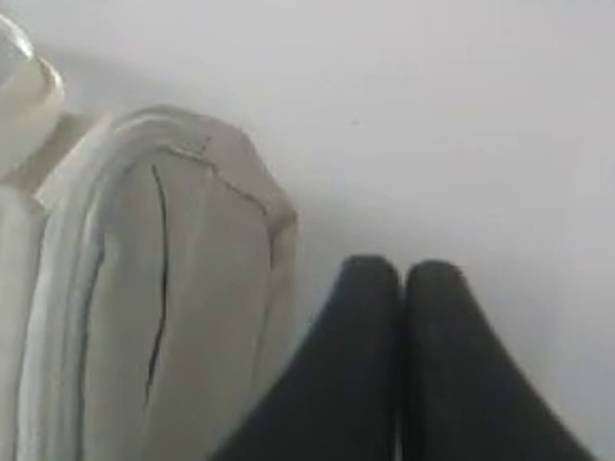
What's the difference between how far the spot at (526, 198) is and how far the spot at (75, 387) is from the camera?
9.4 inches

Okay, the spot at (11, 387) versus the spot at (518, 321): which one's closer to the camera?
The spot at (11, 387)

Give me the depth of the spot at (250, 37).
22.1 inches

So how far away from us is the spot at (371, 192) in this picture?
20.1 inches

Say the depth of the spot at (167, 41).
22.1 inches

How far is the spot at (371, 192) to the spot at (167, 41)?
5.7 inches

